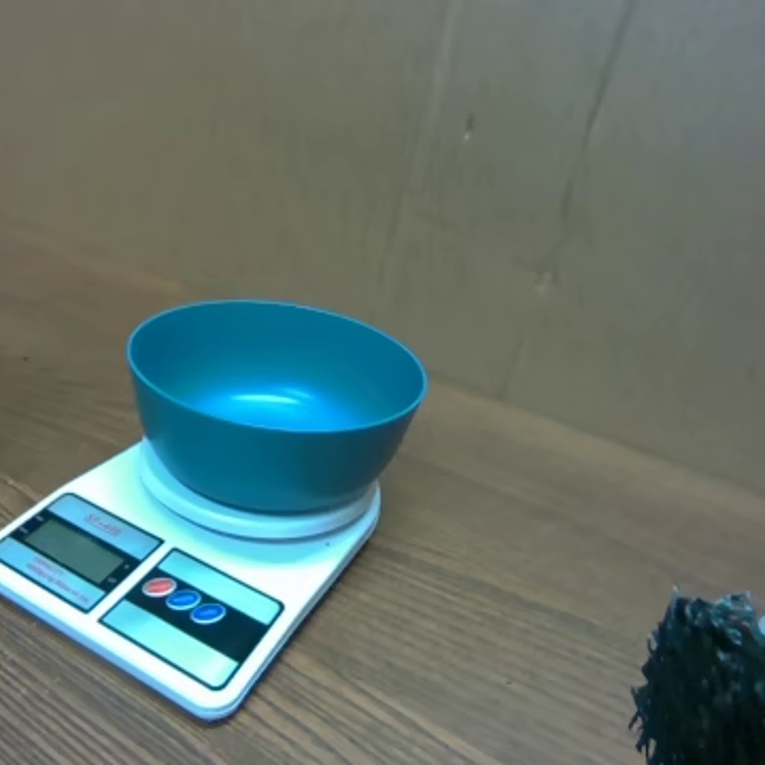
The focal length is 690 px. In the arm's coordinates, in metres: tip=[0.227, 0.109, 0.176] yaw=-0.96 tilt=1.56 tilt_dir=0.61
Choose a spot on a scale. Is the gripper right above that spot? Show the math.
Scale: pixel (175, 581)
Spot straight below the gripper: below the picture
Gap right in the picture: about -0.046 m
Gap up in the picture: about 0.189 m
Picture right, in the arm's axes = (cos(yaw), sin(yaw)) = (cos(-0.96), sin(-0.96)) = (0.574, -0.819)
Picture up, in the arm's axes = (-sin(yaw), cos(yaw)) = (0.819, 0.574)
Move = gap right * picture right + gap up * picture up = -0.046 * (0.574, -0.819) + 0.189 * (0.819, 0.574) = (0.128, 0.146) m
Target = tip + move = (0.227, 0.109) + (0.128, 0.146) = (0.355, 0.255) m
Distance to move = sqrt(0.128^2 + 0.146^2) = 0.194 m
Lined up (within 0.02 m)? 0.194 >= 0.02, so no
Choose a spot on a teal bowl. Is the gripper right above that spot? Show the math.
Teal bowl: pixel (279, 385)
Spot straight below the gripper: below the picture
Gap right in the picture: about -0.010 m
Gap up in the picture: about 0.352 m
Picture right, in the arm's axes = (cos(yaw), sin(yaw)) = (cos(-0.96), sin(-0.96)) = (0.574, -0.819)
Picture up, in the arm's axes = (-sin(yaw), cos(yaw)) = (0.819, 0.574)
Move = gap right * picture right + gap up * picture up = -0.010 * (0.574, -0.819) + 0.352 * (0.819, 0.574) = (0.283, 0.210) m
Target = tip + move = (0.227, 0.109) + (0.283, 0.210) = (0.510, 0.319) m
Distance to move = sqrt(0.283^2 + 0.210^2) = 0.352 m
Lined up (within 0.02 m)? 0.352 >= 0.02, so no
